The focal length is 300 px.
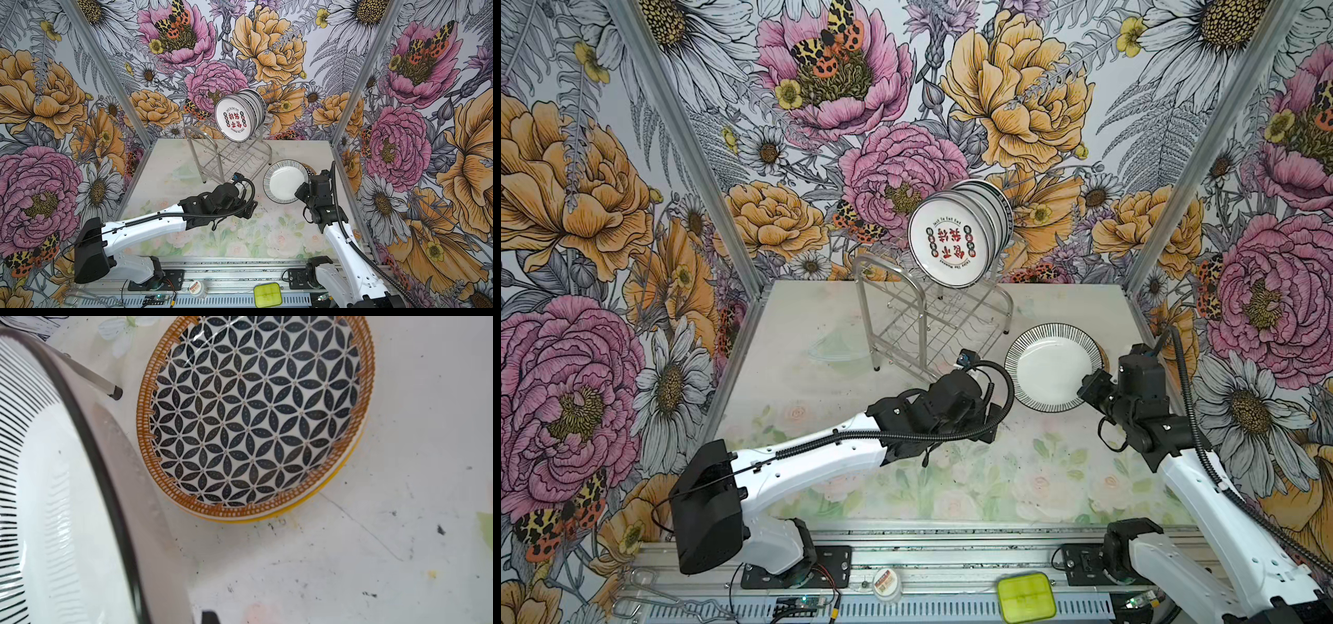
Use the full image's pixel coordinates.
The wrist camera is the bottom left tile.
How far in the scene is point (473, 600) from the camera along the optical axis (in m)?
0.214

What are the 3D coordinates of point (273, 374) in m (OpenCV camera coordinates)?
(0.022, -0.079, 0.275)

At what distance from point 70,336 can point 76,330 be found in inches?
0.64

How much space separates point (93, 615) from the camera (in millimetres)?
152

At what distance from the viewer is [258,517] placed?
0.219m

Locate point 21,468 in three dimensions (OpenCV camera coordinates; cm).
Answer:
(-12.9, 0.0, 15.3)

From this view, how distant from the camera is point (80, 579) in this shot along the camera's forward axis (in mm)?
156

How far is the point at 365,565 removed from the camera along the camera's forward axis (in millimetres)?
236

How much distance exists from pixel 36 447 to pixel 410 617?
9.73 inches

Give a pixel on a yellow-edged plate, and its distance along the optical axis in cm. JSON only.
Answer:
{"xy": [255, 408], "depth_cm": 27.4}

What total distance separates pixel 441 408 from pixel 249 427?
13.5 cm

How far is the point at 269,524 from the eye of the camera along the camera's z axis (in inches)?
10.46

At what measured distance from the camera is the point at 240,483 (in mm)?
258

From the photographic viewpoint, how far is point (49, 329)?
0.456 m

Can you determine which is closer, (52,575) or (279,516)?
(52,575)

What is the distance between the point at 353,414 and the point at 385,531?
3.14 inches

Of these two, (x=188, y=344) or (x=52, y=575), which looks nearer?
(x=52, y=575)

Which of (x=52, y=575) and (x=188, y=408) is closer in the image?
(x=52, y=575)
